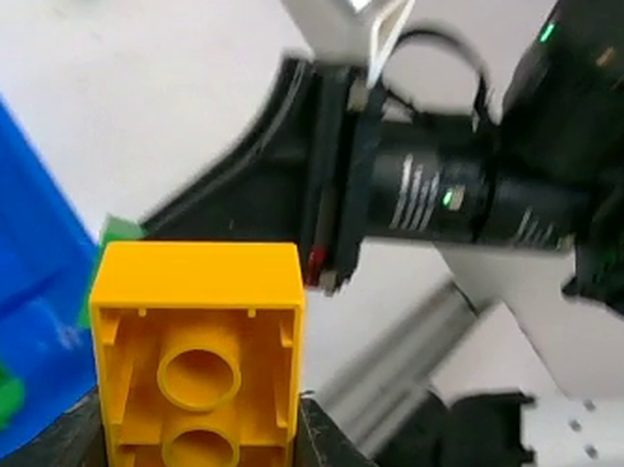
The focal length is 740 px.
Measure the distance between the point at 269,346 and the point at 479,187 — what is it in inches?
8.79

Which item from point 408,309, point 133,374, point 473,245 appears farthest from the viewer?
point 408,309

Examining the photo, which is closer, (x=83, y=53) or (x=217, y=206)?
(x=217, y=206)

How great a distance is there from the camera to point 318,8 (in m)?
0.867

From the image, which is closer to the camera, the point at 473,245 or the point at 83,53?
the point at 473,245

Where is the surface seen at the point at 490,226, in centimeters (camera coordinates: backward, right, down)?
(-33.0, 7.6, -0.2)

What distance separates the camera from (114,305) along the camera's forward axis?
105mm

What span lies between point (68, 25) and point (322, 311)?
0.339 metres

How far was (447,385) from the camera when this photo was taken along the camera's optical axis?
75.1 cm

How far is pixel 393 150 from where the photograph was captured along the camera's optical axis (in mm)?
315

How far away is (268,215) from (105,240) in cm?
8.0

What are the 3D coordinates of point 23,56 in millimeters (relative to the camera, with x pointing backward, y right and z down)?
(-592, -234, -143)

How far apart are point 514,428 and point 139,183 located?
357 mm

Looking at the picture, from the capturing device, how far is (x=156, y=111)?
0.661 m

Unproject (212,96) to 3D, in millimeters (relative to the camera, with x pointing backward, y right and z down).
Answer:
(-717, -97, -130)

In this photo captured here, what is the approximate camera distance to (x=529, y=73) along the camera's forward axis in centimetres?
28.9

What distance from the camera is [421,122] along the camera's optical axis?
327mm

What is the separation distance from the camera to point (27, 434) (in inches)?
17.63

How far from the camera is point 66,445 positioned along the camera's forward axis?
10.2cm

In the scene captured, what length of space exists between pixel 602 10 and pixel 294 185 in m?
0.129

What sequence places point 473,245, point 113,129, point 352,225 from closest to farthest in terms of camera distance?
1. point 352,225
2. point 473,245
3. point 113,129

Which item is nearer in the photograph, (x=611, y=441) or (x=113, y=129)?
(x=611, y=441)

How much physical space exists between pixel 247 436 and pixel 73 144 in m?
0.516
